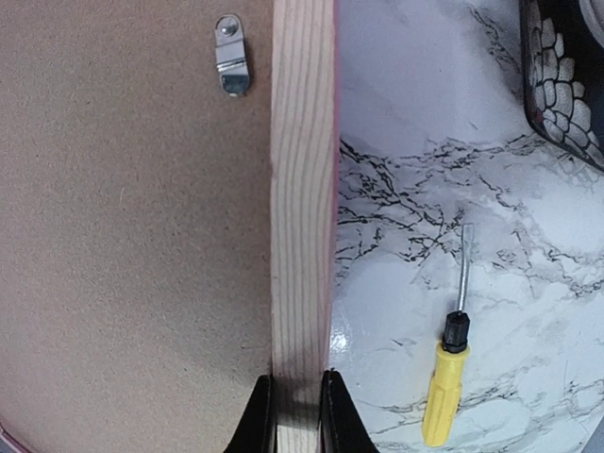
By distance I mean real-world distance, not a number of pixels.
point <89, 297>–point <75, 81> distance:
125 mm.
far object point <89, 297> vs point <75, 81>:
Point <89, 297>.
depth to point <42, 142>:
145 mm.
